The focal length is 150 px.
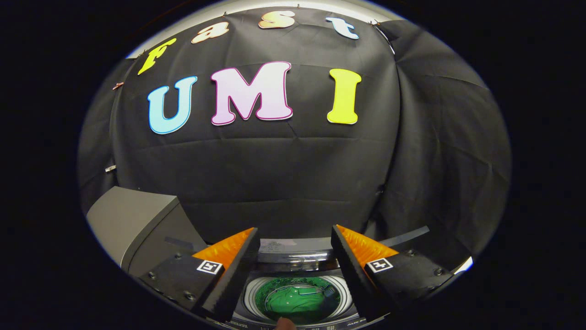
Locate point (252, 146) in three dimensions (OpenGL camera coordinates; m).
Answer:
(-0.193, 0.124, -0.633)

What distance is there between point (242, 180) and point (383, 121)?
2.554ft

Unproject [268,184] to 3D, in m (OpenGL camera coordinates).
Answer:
(-0.135, -0.069, -0.707)

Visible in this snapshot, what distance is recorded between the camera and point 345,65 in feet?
1.642

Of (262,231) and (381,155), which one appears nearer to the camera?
(381,155)

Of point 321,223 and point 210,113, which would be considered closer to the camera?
point 210,113

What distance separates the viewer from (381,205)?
81.1 cm

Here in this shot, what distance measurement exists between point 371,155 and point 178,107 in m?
1.013

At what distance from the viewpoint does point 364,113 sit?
2.002ft

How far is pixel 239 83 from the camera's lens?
507 millimetres

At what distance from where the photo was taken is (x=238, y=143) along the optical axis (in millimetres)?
619

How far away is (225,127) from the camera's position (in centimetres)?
58.4

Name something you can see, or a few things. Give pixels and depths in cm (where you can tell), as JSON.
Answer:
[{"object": "drum", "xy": [251, 293]}, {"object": "black cloth wall", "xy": [293, 173], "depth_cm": 70.2}, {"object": "washing machine", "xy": [293, 256]}, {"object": "clothes", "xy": [293, 300]}]

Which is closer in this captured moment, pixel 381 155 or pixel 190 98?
pixel 190 98

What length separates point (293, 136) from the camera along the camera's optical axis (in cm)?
63.5

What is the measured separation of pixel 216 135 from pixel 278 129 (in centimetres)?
28.5

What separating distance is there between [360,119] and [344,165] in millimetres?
270

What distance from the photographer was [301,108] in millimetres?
587
